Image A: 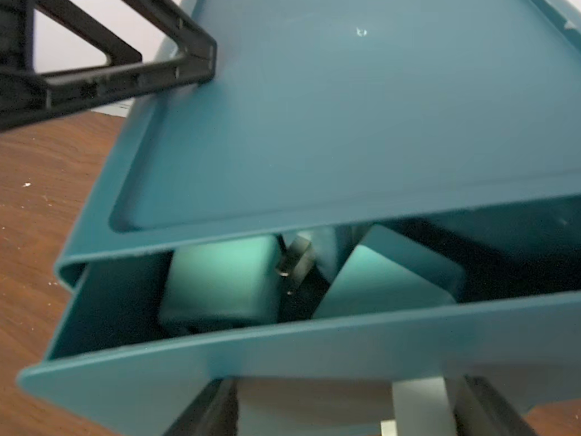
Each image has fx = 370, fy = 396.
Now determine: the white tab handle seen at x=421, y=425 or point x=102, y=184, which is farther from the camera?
Point x=102, y=184

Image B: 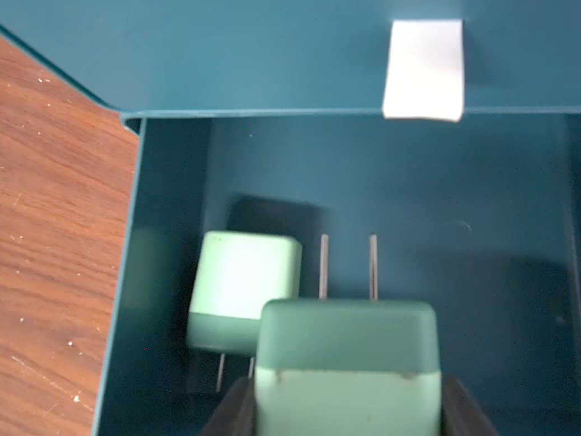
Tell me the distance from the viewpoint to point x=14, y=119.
Roughly 31.9 cm

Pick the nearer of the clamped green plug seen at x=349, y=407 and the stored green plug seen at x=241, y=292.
The clamped green plug

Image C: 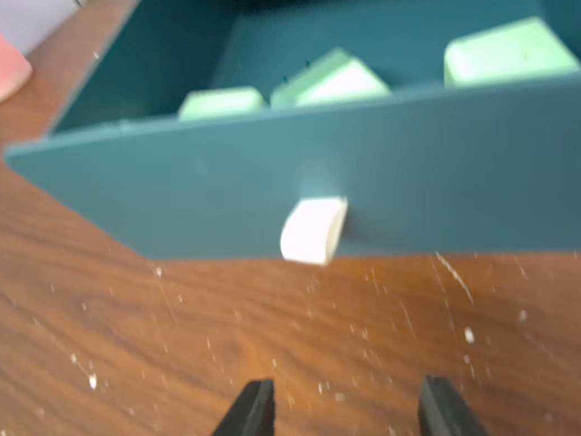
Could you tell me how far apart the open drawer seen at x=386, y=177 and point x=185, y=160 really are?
Roughly 5.4 cm

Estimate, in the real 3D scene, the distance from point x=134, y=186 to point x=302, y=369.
Roughly 13.0 cm

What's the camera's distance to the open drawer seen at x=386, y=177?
Roughly 9.5 cm

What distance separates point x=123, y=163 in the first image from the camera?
Roughly 12.7 cm

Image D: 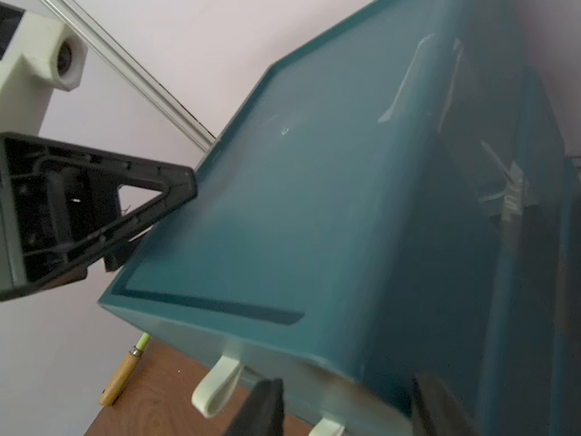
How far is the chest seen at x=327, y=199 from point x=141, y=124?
Roughly 69.1 cm

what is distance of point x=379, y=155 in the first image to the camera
Roughly 11.7 cm

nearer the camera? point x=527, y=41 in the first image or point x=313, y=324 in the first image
Point x=313, y=324 in the first image

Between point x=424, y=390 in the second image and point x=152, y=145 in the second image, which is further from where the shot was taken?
Point x=152, y=145 in the second image

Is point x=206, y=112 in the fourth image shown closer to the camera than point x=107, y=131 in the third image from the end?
No

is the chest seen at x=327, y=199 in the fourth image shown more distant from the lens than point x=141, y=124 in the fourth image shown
No

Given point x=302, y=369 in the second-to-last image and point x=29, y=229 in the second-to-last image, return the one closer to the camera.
Point x=302, y=369 in the second-to-last image

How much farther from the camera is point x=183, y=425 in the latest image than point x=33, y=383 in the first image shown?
40.3 cm

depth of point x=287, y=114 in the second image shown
Roughly 11.8 cm

